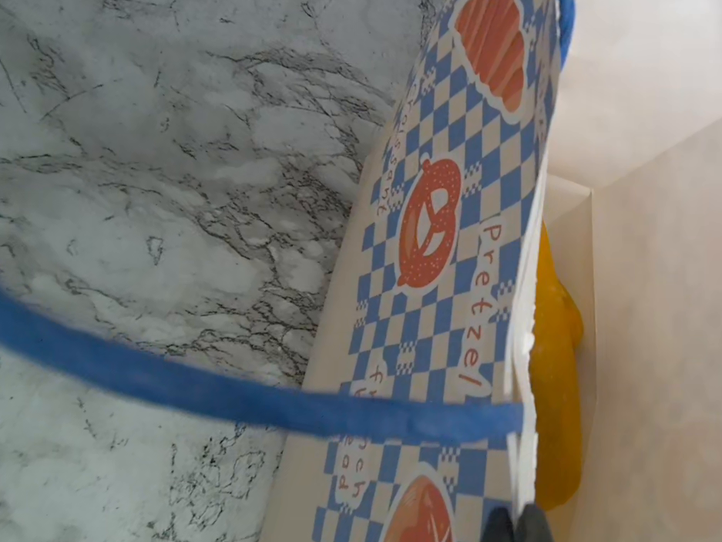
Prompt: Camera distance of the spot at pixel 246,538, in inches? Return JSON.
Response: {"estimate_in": 12.3}

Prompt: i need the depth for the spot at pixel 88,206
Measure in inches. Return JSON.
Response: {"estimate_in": 13.0}

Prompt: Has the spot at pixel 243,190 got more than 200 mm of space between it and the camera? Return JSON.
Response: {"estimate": true}

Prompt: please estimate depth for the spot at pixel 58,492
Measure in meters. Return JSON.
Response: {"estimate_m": 0.303}

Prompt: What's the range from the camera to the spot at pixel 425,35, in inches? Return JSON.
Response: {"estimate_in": 16.1}

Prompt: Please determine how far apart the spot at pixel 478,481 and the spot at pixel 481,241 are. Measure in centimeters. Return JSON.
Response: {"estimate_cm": 4.3}

